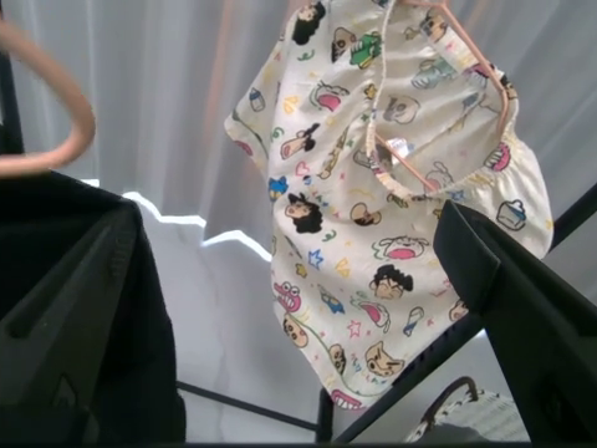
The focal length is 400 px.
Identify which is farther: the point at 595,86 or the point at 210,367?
the point at 210,367

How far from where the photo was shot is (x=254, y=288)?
1350 mm

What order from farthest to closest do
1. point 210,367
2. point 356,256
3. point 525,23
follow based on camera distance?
point 210,367
point 525,23
point 356,256

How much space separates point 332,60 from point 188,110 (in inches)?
28.26

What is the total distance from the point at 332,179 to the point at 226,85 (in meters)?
0.672

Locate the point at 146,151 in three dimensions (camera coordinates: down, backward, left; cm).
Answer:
(-22.4, -120.5, 46.9)

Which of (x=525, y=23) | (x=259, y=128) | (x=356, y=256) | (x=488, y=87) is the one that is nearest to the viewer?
(x=488, y=87)

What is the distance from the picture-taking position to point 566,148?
1011 mm

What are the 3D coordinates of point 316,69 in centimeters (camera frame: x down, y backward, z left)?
(-18.4, -48.7, -2.0)

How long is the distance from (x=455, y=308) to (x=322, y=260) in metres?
0.153

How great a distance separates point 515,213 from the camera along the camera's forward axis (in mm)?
321

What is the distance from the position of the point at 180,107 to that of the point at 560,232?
91.6cm

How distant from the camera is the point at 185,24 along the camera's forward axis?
37.10 inches

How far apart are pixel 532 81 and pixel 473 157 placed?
0.714 metres

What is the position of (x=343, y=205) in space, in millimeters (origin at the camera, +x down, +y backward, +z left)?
(-21, -476, -50)

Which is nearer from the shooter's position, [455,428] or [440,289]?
[440,289]

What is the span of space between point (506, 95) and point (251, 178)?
91.0 cm

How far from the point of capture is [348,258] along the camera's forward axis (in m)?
0.460

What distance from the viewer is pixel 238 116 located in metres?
0.643

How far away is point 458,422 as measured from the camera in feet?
3.002

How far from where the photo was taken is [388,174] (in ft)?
1.359

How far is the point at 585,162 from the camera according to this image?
102.6cm

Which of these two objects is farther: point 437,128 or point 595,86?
point 595,86
